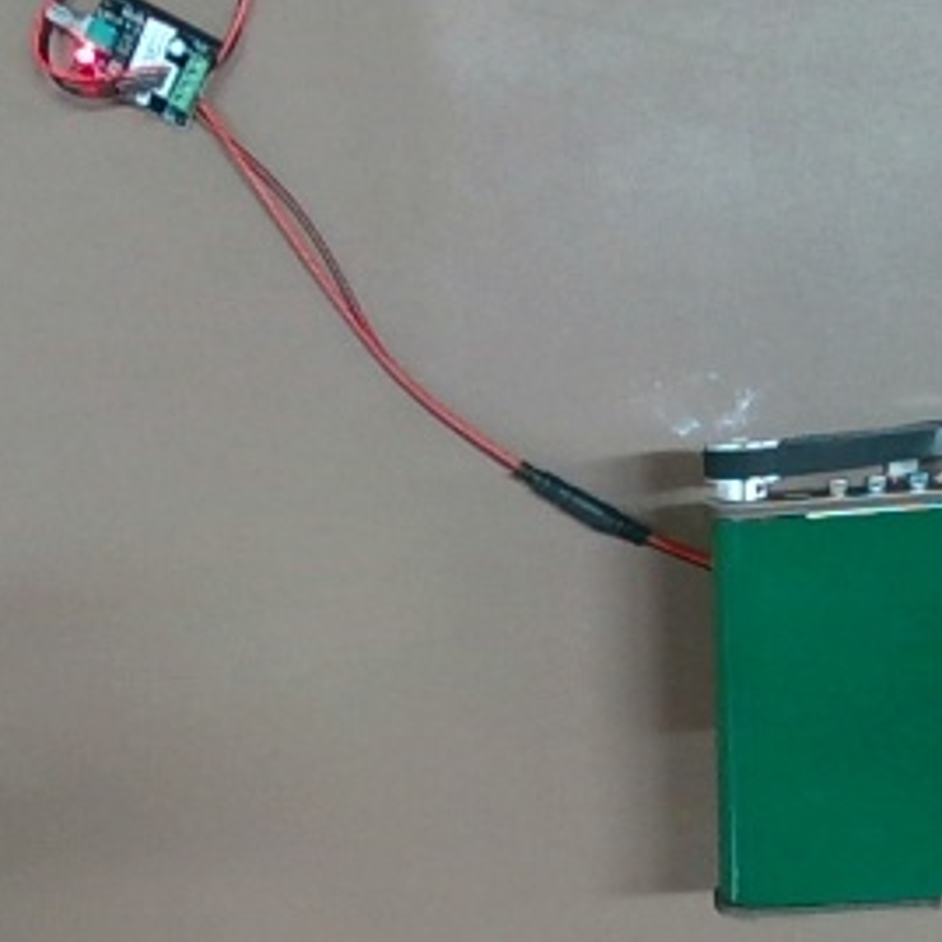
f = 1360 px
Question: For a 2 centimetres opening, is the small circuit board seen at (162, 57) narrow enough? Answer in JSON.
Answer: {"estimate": false}

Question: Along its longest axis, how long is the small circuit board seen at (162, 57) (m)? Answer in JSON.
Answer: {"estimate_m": 0.050}

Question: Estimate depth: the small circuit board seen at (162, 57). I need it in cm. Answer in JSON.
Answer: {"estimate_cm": 51.4}

